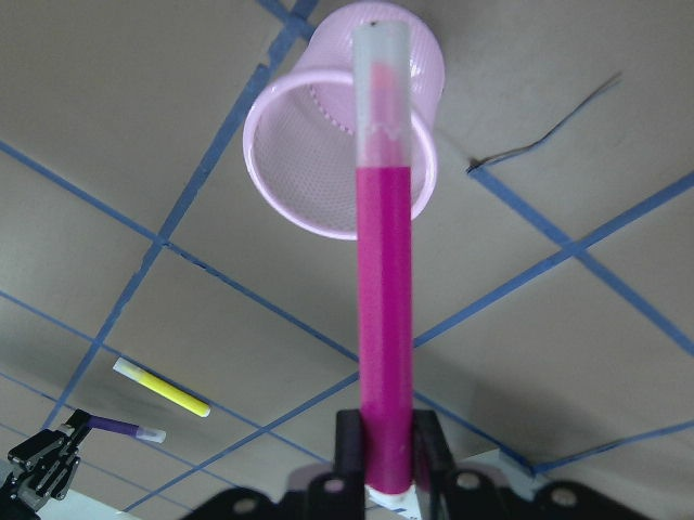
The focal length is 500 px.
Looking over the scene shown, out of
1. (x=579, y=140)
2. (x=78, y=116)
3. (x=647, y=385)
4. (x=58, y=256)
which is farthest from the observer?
(x=58, y=256)

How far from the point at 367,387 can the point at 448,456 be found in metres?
0.030

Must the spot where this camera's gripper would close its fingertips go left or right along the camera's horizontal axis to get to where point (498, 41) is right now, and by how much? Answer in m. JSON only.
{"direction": "right", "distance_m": 0.069}

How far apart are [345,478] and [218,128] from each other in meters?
0.288

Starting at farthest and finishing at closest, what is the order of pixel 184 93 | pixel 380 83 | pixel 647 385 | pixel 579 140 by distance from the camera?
1. pixel 647 385
2. pixel 184 93
3. pixel 579 140
4. pixel 380 83

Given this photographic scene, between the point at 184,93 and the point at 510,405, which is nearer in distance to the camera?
the point at 184,93

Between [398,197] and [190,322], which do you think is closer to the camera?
[398,197]

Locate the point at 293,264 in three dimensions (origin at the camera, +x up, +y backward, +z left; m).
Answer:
(-0.004, -0.433, 0.048)

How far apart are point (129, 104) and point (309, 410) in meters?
0.402

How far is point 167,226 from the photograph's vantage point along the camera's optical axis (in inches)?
17.07

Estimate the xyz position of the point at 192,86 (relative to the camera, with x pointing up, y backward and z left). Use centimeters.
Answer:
(11.4, -33.1, 10.3)

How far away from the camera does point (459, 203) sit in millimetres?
351

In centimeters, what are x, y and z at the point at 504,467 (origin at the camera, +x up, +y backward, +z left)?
(-23.7, -57.5, -17.7)

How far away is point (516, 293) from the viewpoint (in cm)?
40.0

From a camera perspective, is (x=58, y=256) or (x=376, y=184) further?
(x=58, y=256)

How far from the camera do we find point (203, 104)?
0.340 m

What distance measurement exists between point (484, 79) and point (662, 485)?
52.7cm

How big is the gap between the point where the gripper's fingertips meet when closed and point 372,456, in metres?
0.015

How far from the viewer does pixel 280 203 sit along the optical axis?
25.5 centimetres

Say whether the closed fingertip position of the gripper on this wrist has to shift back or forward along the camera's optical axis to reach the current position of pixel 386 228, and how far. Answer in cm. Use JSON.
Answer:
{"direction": "back", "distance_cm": 2.6}

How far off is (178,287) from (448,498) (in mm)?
428

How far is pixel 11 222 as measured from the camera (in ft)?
1.561

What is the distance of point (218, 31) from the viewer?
11.88 inches

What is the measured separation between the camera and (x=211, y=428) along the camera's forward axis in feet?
2.322

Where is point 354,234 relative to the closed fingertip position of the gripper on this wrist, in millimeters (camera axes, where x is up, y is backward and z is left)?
(71, -98, 9)

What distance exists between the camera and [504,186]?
1.095 ft

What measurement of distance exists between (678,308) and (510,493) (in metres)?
0.334
